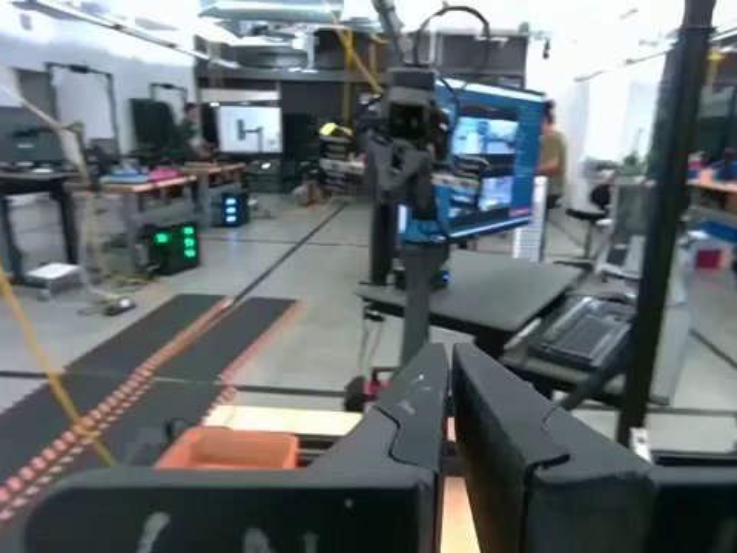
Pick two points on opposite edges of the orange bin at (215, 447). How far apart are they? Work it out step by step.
Actual size ≈ 19.5 cm
Edge pixels: (169, 448), (297, 448)
Apparent size = 297 - 169 = 128 px
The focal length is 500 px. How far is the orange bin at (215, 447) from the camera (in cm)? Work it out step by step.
Depth = focal length · actual size / apparent size = 500 · 19.5 / 128 = 76.2 cm
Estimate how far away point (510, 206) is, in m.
1.545
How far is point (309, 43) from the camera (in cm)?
535.3
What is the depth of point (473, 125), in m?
1.298
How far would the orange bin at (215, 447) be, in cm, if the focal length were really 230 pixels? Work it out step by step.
Depth = focal length · actual size / apparent size = 230 · 19.5 / 128 = 35.0 cm
